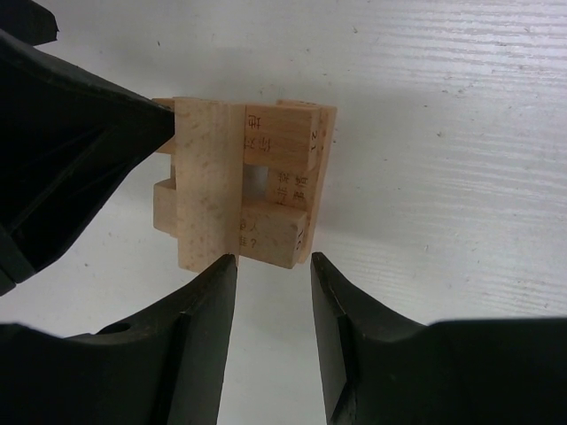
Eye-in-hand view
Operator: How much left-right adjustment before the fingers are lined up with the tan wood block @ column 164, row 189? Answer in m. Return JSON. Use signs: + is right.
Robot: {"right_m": -0.052}
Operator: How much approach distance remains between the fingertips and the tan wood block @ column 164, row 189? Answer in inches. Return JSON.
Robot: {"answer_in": 1.4}
